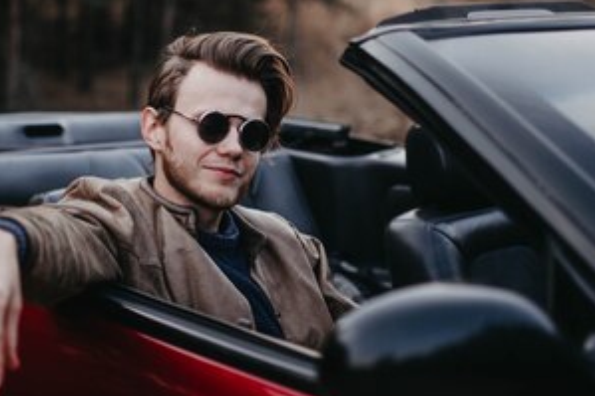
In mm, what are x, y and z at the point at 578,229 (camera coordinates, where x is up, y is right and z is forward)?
(-37, 327, 1271)

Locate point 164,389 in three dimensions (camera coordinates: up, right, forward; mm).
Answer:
(-289, -202, 1593)

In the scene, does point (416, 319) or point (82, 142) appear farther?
point (82, 142)

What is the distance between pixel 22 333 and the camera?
1836 millimetres

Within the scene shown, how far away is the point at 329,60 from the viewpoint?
27.8 meters

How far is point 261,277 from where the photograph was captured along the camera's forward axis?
2210 mm

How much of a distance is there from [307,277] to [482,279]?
0.43m

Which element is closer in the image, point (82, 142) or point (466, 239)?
point (466, 239)

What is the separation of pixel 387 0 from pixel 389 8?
123 cm

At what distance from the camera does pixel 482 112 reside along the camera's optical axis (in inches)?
56.9

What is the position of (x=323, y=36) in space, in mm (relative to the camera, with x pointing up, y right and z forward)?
(4574, 728, 29903)

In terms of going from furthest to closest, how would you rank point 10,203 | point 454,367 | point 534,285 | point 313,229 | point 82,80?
point 82,80 → point 313,229 → point 10,203 → point 534,285 → point 454,367

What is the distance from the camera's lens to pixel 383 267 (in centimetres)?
399

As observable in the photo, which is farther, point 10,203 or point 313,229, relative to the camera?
point 313,229

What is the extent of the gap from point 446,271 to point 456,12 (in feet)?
2.16

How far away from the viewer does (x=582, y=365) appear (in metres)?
1.14

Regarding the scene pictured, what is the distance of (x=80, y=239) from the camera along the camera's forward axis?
1.76 meters

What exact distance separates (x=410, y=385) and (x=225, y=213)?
4.01ft

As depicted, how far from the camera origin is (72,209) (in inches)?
75.8

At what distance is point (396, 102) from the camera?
5.20 ft

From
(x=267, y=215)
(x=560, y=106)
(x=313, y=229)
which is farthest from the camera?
(x=313, y=229)

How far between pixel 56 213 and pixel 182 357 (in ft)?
1.22

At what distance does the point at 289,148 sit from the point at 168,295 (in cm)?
241
